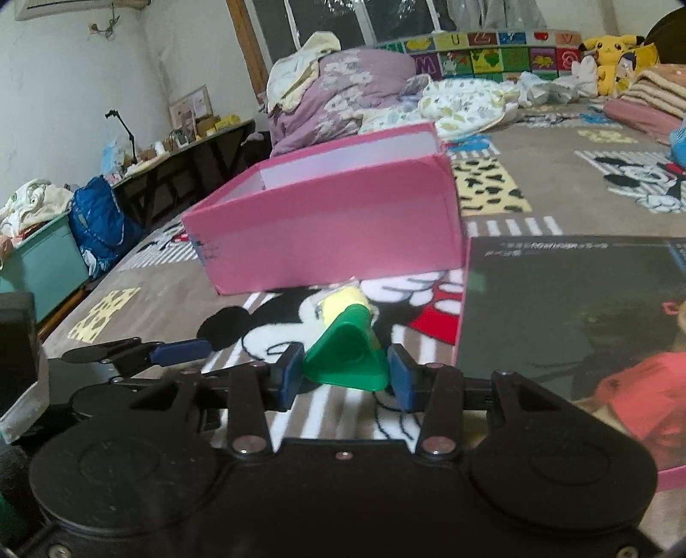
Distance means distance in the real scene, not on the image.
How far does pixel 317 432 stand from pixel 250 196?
20.9 cm

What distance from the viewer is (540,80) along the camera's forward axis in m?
1.02

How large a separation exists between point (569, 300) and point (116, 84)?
240.2cm

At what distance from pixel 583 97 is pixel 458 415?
1739mm

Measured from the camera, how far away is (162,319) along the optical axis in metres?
0.35

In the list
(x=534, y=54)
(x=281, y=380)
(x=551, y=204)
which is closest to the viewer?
(x=281, y=380)

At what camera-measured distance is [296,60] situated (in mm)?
1262

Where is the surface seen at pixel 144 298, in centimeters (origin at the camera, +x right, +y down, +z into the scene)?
(-30.9, 3.3, 42.4)

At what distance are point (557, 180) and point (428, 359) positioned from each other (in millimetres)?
381

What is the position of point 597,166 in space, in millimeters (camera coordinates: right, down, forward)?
(439, -191, 399)

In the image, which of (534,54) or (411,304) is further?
(534,54)

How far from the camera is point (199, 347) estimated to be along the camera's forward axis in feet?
0.82

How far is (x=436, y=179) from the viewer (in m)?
0.24

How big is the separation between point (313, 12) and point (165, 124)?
131.7 centimetres

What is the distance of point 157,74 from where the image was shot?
67.97 inches

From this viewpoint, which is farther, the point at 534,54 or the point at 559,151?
the point at 534,54

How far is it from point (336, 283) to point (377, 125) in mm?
904

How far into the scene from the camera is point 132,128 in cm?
158.0

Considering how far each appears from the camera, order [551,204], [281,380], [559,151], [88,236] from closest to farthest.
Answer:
[281,380] → [551,204] → [559,151] → [88,236]

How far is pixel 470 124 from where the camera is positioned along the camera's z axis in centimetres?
73.0

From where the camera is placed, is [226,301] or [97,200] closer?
[226,301]

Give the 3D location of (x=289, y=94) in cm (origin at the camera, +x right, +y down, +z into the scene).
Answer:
(-23.8, -78.9, 120.8)

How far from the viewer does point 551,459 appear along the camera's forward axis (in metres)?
0.04
